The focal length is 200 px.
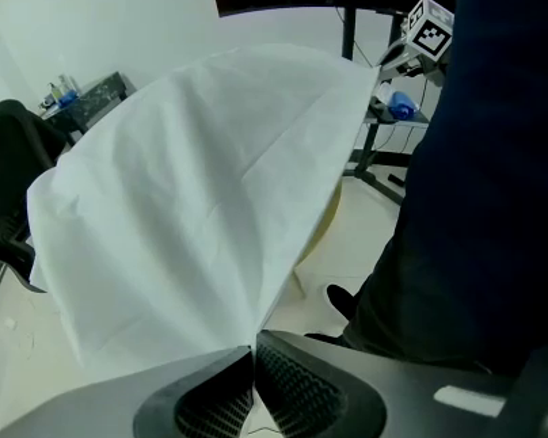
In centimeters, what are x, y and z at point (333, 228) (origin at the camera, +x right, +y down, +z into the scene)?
(33.4, 5.1, 114.7)

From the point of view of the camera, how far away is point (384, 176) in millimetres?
1394

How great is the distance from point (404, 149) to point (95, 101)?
6.719ft

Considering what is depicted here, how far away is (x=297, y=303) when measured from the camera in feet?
3.014

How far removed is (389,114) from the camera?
2.463 feet

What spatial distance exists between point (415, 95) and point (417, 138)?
328mm

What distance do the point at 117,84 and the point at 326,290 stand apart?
177.1cm

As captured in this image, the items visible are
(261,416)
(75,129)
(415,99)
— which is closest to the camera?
(261,416)

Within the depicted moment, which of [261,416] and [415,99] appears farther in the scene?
[415,99]

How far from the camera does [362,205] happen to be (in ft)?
4.043

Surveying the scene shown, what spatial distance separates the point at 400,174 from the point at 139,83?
6.364ft

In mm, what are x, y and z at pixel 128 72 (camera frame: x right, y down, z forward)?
(-923, -991, 1001)

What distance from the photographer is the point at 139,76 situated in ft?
3.399

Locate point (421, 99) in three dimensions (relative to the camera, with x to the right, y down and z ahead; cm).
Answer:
(92.1, -74.7, 105.6)

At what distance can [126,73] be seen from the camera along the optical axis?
100.6 cm

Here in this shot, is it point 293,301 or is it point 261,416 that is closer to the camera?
point 261,416

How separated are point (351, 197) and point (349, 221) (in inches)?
7.41

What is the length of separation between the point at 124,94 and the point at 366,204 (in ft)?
5.840

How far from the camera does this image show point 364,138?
4.395 ft

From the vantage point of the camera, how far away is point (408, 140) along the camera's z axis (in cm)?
129.6

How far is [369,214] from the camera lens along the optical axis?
3.925 ft

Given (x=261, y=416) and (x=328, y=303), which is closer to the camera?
(x=261, y=416)

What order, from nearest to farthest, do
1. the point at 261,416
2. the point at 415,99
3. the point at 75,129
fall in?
1. the point at 261,416
2. the point at 75,129
3. the point at 415,99
